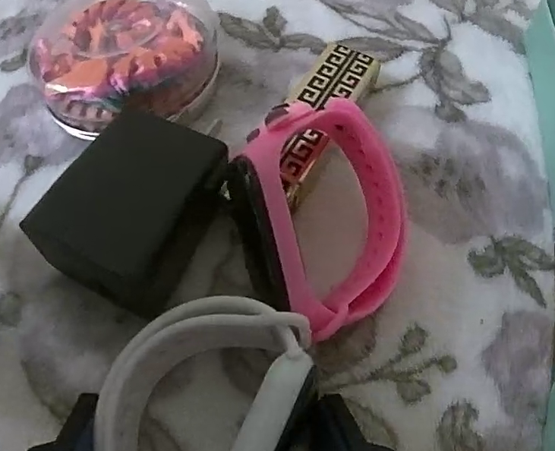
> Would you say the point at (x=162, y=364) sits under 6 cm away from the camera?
No.
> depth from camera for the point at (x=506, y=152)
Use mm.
Looks like 163 mm.
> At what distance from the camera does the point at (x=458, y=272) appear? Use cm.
It's 14.1 cm away.
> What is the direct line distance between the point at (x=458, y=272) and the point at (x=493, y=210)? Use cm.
~2.9 cm
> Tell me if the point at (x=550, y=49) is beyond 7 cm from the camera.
Yes.
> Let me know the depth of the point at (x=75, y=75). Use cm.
I'd say 14.1 cm.
